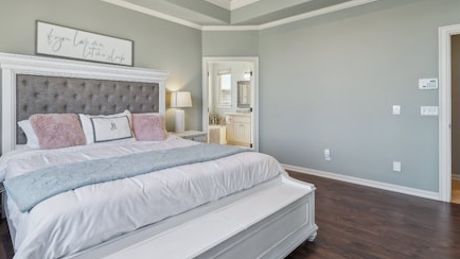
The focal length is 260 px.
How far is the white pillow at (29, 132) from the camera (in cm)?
274.4
